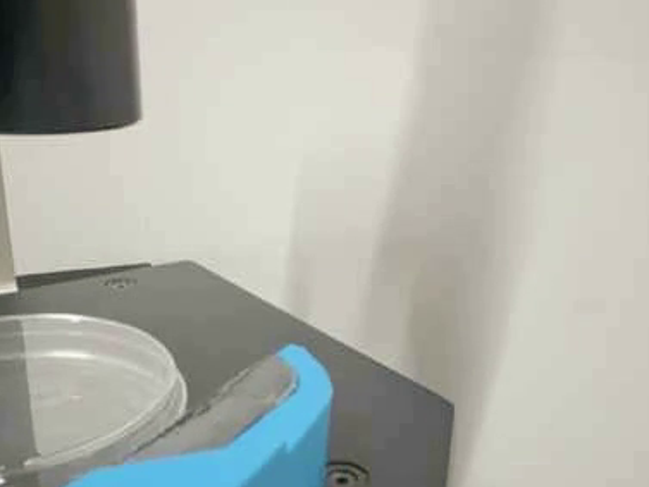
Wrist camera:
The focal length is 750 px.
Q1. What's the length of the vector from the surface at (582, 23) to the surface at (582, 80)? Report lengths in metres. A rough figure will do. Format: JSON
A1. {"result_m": 0.02}

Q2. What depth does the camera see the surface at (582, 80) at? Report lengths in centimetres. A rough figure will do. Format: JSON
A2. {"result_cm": 34}

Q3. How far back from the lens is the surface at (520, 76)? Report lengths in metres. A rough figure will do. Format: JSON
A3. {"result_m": 0.37}

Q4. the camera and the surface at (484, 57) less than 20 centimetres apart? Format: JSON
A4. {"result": false}

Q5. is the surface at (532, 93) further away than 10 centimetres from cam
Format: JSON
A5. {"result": true}

